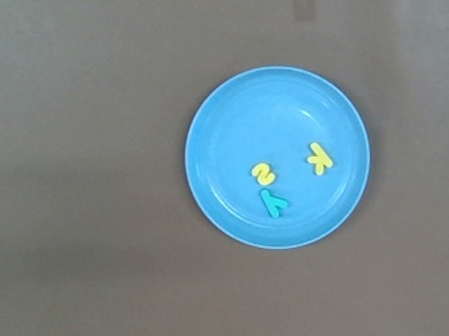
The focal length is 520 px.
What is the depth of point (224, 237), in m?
0.602
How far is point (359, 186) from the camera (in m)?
0.571
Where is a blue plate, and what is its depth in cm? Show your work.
Position in the image: (278, 139)
Opposite edges: (185, 157), (369, 157)
Apparent span = 369 - 185 = 184 px
Real span: about 19.8 cm
Distance = focal length * real span / apparent span = 520 * 19.8 / 184 = 56.0 cm
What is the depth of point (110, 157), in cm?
57.9
